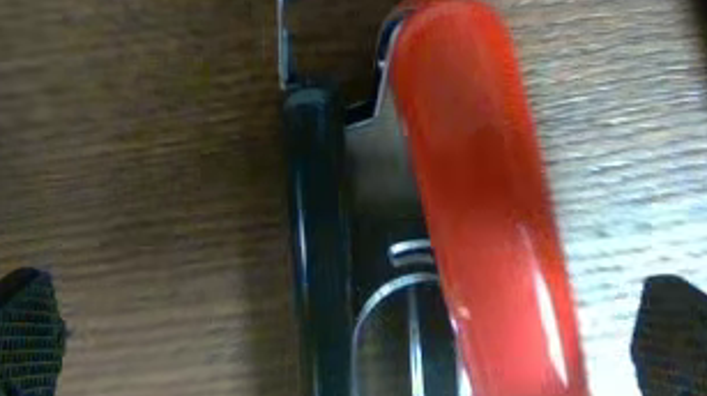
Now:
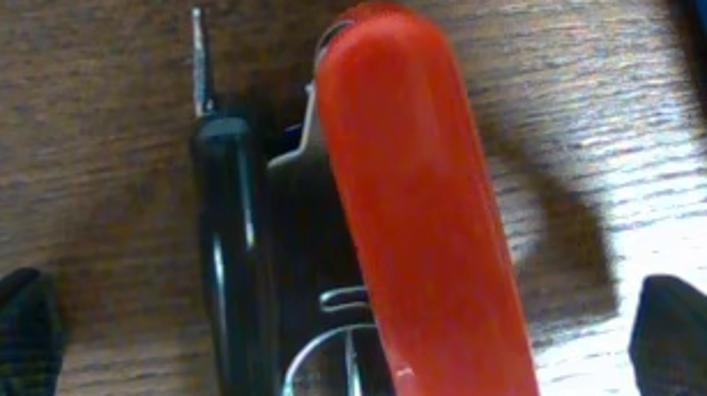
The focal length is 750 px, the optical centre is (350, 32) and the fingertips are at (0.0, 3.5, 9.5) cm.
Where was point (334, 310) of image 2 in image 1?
[401, 263]
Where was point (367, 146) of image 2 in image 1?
[435, 116]
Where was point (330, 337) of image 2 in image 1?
[396, 288]
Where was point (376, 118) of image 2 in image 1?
[443, 91]
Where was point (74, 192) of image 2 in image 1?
[154, 161]
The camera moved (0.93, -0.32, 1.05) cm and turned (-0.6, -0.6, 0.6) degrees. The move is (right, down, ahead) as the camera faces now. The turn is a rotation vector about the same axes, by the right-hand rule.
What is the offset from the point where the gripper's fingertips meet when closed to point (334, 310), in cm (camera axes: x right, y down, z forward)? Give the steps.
Match in image 1: (401, 263)
Lens distortion: small
Without the rotation = (401, 263) rotated by (0.6, 0.6, -0.6) degrees = (411, 254)
Disparity in x = 411 - 334 = 77 px
Pixels from centre = 411 - 350 = 61 px
Depth = (focal length * move right - pixels from centre * move ahead) / disparity = (750 * 0.93 - 61 * 1.05) / 77 = (697.5 - 64.05) / 77 = 633.45 / 77 = 8.2 cm
Right of the camera = (x - centre x) * depth / focal length = (334 - 350) * 8.2 / 750 = -0.2 cm
Down from the camera = (y - centre y) * depth / focal length = (310 - 32) * 8.2 / 750 = 3.0 cm
Offset = (right, down, depth) - fingertips = (-0.2, 3.0, 8.2) - (0.0, 3.5, 9.5) = (-0.2, -0.5, -1.3) cm
If I closed now, would that point be between the fingertips? yes
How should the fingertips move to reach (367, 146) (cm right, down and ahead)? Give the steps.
Match in image 1: (435, 116)
Lens distortion: small
Without the rotation = (435, 116) rotated by (0.6, 0.6, -0.6) degrees = (444, 107)
Disparity in x = 444 - 367 = 77 px
Pixels from centre = 444 - 350 = 94 px
Depth = (focal length * move right - pixels from centre * move ahead) / disparity = (750 * 0.93 - 94 * 1.05) / 77 = (697.5 - 98.7) / 77 = 598.8 / 77 = 7.8 cm
Right of the camera = (x - centre x) * depth / focal length = (367 - 350) * 7.8 / 750 = 0.2 cm
Down from the camera = (y - centre y) * depth / focal length = (146 - 32) * 7.8 / 750 = 1.2 cm
Offset = (right, down, depth) - fingertips = (0.2, 1.2, 7.8) - (0.0, 3.5, 9.5) = (0.2, -2.3, -1.7) cm
If I closed now, would that point be between the fingertips? no
